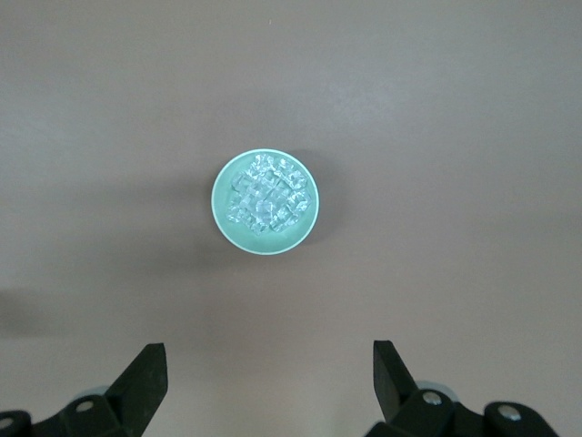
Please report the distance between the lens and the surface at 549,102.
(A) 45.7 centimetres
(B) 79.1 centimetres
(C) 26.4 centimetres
A
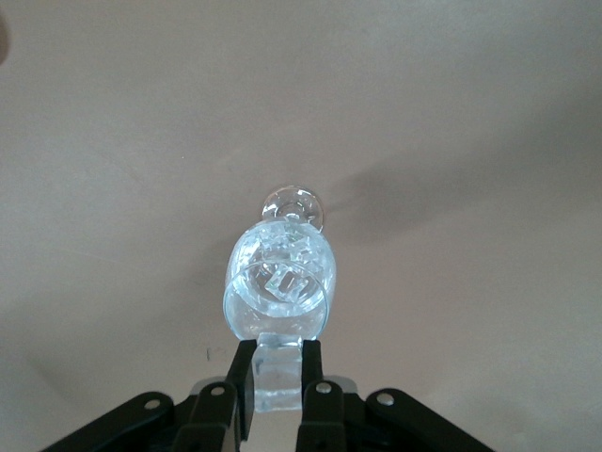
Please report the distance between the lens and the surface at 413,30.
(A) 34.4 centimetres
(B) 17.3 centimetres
A
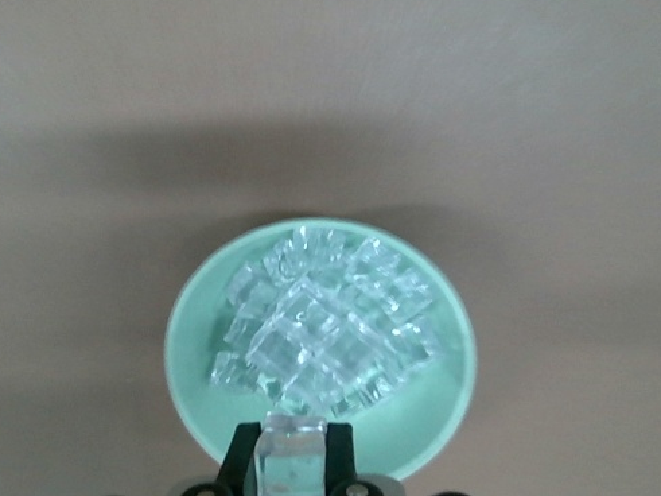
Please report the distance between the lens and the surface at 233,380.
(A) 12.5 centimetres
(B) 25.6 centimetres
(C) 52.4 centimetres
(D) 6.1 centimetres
B
